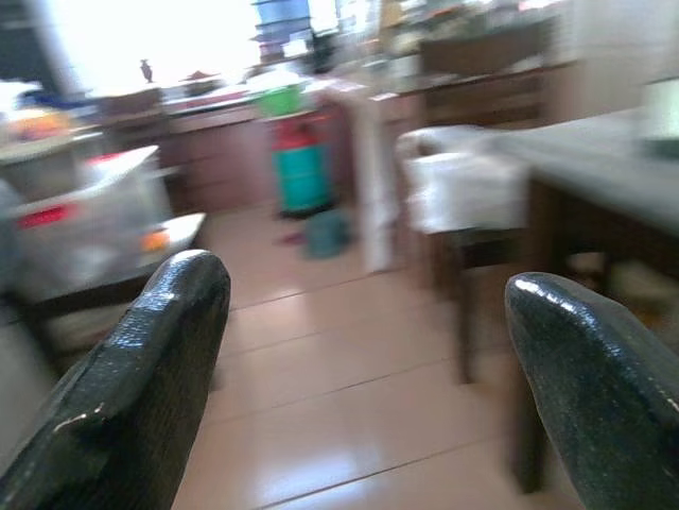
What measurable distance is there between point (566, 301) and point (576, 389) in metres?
0.016

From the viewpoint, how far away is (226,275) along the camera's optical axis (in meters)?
0.100

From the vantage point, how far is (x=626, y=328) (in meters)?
0.070

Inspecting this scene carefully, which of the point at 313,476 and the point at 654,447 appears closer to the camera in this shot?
the point at 654,447

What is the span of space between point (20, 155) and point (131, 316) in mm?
1048

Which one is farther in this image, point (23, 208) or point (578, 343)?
point (23, 208)

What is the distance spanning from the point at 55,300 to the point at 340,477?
77.4 cm

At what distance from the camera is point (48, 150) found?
911 mm

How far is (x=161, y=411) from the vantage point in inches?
2.57

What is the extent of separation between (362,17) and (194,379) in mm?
1424

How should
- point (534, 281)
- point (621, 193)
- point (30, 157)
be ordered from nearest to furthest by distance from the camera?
point (534, 281), point (621, 193), point (30, 157)

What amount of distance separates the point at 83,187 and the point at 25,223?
13.6 cm

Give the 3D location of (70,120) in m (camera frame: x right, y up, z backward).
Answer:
(-0.674, 0.327, -1.066)

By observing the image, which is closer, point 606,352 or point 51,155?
point 606,352

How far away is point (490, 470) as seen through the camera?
0.920 meters

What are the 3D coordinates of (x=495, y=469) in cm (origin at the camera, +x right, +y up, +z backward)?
(33.1, -46.6, -92.1)

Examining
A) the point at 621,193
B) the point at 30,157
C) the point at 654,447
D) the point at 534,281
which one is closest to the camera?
the point at 654,447

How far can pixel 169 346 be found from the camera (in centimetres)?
6.7

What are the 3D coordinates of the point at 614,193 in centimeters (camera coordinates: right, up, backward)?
(25.7, 5.5, -40.4)

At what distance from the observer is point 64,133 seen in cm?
104.6

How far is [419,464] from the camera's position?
958mm

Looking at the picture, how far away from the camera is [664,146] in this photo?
0.438 metres
